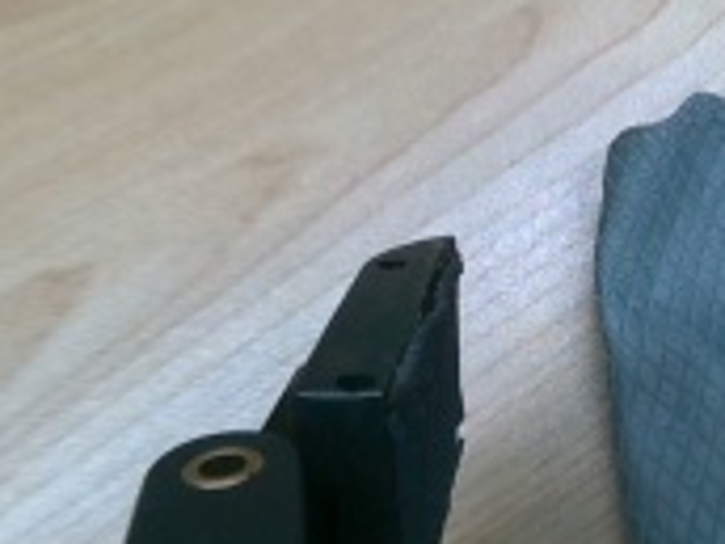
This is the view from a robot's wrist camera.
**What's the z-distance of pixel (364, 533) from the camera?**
Depth: 7.7 cm.

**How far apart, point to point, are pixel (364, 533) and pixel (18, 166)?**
10.3 cm

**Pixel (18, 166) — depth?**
It's about 15.7 cm away.

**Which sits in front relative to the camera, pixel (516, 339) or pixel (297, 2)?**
Pixel (516, 339), by the look of it.

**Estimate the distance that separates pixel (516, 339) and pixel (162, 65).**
Just about 7.5 cm.

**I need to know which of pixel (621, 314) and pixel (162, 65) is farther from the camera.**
It's pixel (162, 65).

